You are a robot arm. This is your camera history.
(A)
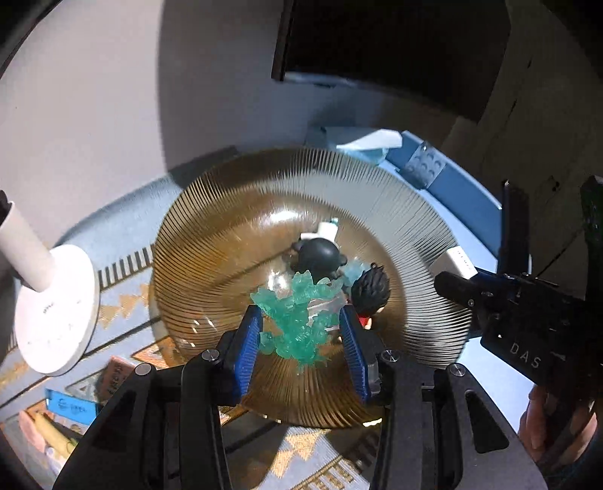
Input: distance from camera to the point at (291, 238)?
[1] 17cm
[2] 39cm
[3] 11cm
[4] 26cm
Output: [4] 26cm
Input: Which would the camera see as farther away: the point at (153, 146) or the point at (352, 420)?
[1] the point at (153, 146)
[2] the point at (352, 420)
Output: [1] the point at (153, 146)
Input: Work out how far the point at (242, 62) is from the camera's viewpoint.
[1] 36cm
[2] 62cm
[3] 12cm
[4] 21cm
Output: [4] 21cm
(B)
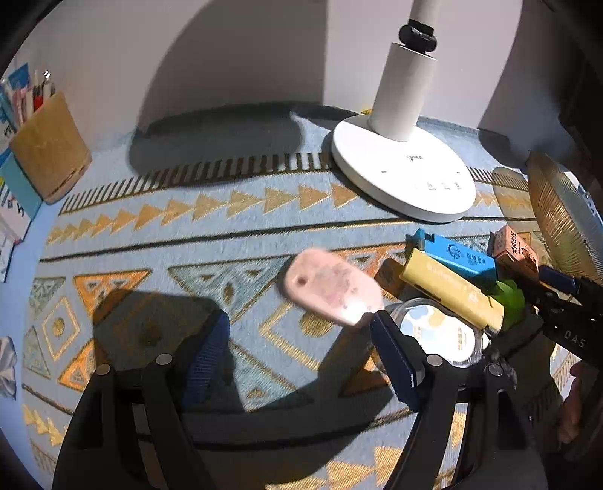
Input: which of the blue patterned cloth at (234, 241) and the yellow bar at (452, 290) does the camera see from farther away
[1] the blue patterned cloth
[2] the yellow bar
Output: [1] the blue patterned cloth
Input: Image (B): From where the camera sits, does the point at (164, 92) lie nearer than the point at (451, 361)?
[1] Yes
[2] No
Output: [2] No
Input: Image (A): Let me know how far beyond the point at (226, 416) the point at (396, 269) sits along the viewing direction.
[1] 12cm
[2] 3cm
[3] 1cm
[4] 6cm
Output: [1] 12cm
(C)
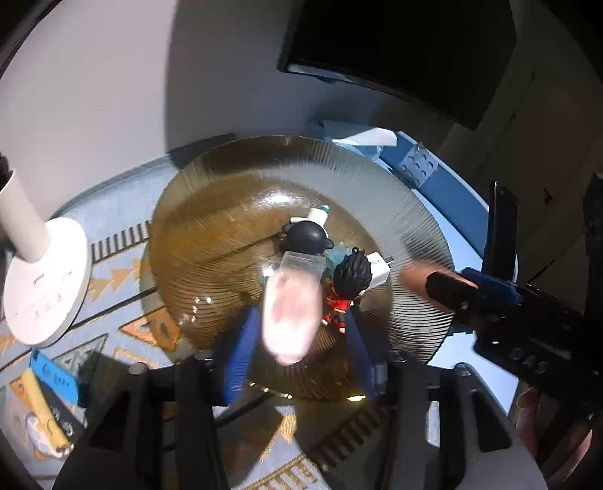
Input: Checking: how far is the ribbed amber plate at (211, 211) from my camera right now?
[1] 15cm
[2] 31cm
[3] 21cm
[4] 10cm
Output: [3] 21cm
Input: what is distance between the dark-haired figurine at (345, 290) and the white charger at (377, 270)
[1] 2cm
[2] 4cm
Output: [2] 4cm
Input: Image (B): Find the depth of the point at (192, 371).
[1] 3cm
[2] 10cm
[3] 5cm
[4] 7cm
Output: [4] 7cm
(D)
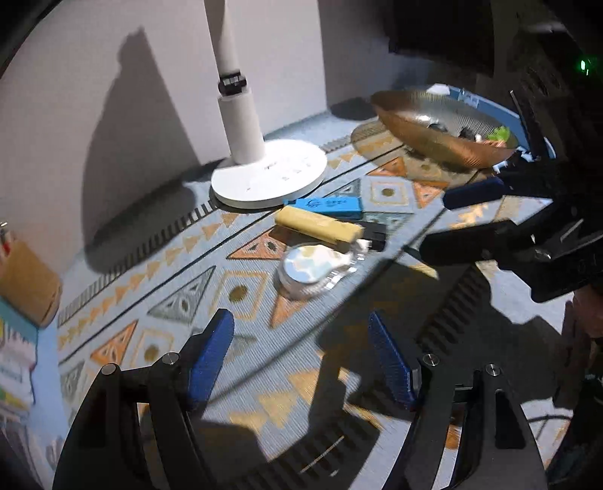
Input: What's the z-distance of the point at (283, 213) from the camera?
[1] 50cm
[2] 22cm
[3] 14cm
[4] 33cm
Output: [2] 22cm
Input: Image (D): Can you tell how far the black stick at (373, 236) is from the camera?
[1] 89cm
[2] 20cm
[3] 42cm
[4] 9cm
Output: [2] 20cm
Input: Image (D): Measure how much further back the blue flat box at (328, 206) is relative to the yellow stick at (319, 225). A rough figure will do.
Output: 3cm
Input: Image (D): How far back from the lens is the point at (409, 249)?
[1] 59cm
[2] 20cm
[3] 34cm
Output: [2] 20cm
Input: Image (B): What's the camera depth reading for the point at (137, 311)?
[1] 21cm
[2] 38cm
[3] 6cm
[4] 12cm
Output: [4] 12cm
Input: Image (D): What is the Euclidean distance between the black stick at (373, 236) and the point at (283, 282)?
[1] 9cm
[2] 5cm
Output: [1] 9cm
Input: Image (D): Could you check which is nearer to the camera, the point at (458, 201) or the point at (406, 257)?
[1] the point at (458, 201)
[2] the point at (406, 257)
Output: [1] the point at (458, 201)
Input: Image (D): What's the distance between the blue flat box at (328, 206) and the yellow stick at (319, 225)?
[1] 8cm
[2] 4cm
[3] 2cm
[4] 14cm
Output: [2] 4cm
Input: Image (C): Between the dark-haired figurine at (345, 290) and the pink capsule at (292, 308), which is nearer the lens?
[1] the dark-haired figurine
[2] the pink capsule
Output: [2] the pink capsule
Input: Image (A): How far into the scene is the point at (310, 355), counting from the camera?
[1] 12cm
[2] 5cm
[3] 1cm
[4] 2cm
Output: [1] 12cm
